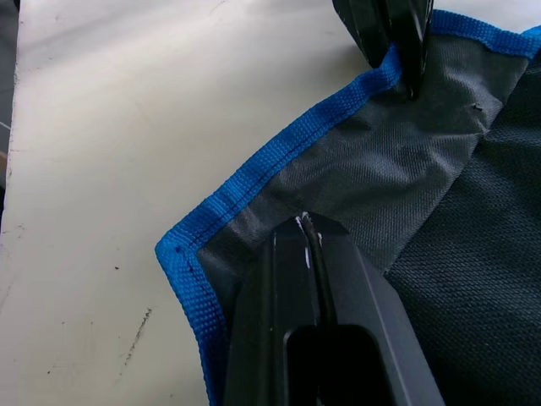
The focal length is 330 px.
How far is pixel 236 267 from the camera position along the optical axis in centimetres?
9.3

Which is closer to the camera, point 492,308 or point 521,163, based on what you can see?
point 492,308

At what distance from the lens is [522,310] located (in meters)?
0.079

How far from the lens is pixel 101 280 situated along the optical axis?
10.0cm

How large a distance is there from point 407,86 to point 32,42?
18.6 cm

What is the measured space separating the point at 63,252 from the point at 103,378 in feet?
0.143

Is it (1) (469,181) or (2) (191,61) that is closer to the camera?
(1) (469,181)

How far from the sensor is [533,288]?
0.083 m

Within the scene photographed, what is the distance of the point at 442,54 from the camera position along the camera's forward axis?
0.126 meters

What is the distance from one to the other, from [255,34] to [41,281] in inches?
5.26

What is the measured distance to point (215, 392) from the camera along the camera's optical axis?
0.236ft

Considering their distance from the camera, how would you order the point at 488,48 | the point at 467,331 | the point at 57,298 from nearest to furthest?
the point at 467,331 → the point at 57,298 → the point at 488,48

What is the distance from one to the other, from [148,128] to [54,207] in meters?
0.045

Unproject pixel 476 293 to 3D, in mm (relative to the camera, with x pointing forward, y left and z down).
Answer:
(84, -53, 24)

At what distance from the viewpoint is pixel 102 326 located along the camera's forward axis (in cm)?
9.3

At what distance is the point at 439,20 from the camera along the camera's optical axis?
0.419 ft

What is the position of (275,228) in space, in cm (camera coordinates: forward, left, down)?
(9.2, -0.2, 0.8)

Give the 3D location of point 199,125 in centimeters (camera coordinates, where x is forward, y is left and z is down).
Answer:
(13.0, 2.8, -2.9)

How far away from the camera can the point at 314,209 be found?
102 mm

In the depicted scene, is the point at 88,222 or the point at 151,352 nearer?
the point at 151,352

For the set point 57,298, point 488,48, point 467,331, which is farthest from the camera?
point 488,48

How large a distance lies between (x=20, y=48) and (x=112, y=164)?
103mm

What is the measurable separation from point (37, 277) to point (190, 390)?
63 mm
